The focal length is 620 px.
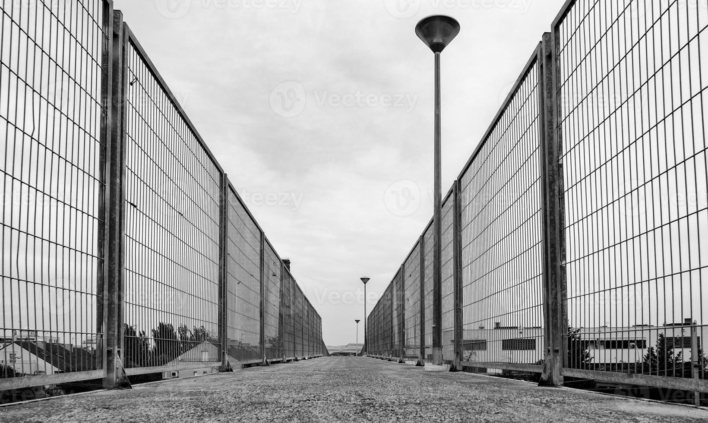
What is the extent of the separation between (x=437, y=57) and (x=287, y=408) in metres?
12.4

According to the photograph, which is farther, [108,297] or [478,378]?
[478,378]

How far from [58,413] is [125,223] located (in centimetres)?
439

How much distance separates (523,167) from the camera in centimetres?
1046

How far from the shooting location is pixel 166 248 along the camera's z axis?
1175 cm

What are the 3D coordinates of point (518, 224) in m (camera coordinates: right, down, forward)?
(2.83, 0.22, 10.75)

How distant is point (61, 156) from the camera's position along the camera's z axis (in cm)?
711

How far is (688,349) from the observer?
17.0 feet

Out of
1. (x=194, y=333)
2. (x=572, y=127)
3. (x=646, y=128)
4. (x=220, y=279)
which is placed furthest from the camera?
(x=220, y=279)

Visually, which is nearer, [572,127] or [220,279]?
[572,127]

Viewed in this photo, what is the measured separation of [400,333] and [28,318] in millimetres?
32699

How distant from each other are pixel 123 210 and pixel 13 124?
2.97 metres

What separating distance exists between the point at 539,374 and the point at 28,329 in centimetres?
729

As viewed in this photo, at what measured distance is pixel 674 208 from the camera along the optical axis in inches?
213

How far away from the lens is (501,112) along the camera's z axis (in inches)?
476

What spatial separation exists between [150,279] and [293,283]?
33164 millimetres

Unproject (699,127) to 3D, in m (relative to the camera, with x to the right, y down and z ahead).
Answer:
(2.77, -0.68, 5.01)

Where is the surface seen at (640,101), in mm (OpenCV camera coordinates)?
(2816, -1085, 6141)

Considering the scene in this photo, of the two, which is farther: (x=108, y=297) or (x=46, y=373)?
(x=108, y=297)

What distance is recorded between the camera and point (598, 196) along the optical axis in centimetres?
723

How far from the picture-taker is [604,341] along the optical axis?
6.89 meters

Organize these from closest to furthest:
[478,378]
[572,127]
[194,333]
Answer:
[572,127]
[478,378]
[194,333]

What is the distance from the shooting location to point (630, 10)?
6.44 metres
